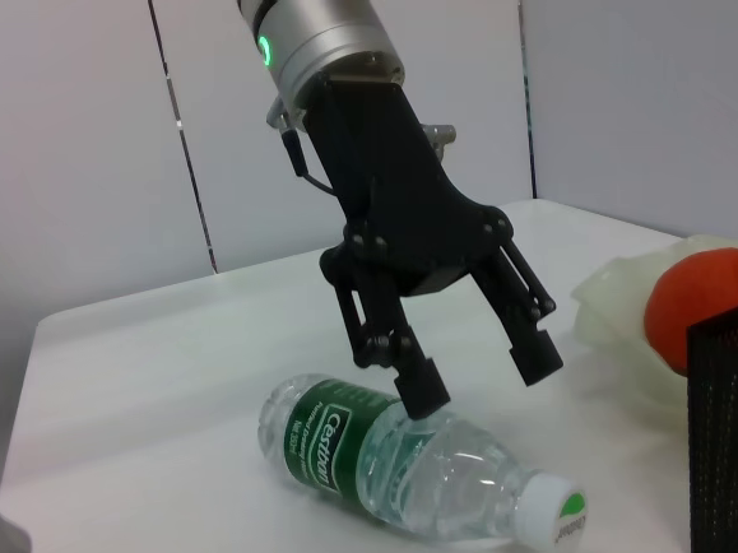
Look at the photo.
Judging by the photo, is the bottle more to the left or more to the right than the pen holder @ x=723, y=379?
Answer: left
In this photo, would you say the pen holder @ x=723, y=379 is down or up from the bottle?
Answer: up
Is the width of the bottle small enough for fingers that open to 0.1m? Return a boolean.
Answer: true
